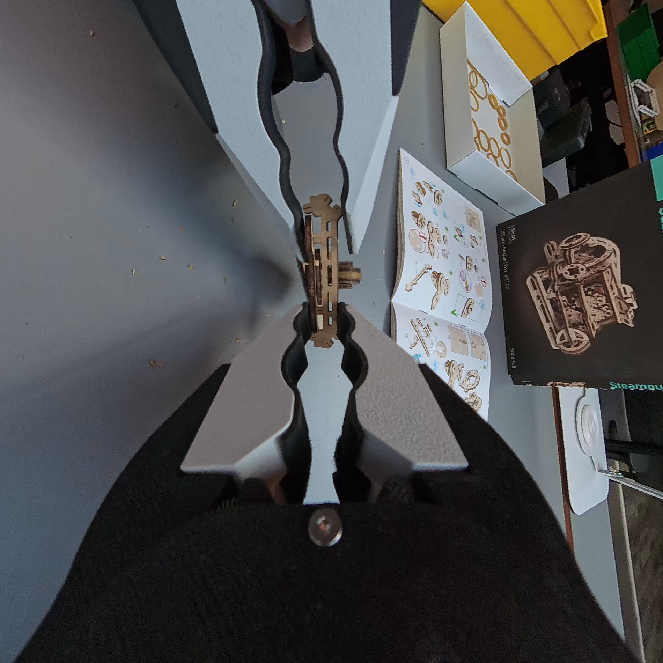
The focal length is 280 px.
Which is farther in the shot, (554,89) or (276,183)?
(554,89)

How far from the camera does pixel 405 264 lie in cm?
23.2

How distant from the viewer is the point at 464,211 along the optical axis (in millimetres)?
314

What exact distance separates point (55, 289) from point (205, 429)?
0.351 ft

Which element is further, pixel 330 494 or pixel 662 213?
pixel 662 213

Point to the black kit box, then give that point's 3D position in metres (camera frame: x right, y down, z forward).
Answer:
(582, 286), at (0.246, -0.044, 0.277)

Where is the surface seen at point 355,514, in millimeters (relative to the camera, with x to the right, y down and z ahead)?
(4, 34, 52)

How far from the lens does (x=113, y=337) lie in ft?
0.42

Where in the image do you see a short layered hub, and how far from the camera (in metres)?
(348, 275), 0.154 metres

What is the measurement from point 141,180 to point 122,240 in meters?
0.03

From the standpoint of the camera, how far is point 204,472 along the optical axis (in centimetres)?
6.3

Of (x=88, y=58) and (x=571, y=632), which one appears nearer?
(x=571, y=632)

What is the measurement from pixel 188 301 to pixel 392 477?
0.438 ft

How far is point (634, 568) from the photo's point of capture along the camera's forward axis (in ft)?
9.02

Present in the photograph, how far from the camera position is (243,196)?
0.567ft

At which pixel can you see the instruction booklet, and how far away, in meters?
(441,271), 0.258 meters

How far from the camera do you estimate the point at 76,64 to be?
133mm

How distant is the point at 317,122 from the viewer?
8.36 inches

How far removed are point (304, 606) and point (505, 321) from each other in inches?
14.44

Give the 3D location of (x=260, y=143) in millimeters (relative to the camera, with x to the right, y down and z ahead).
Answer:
(-28, -74, 111)
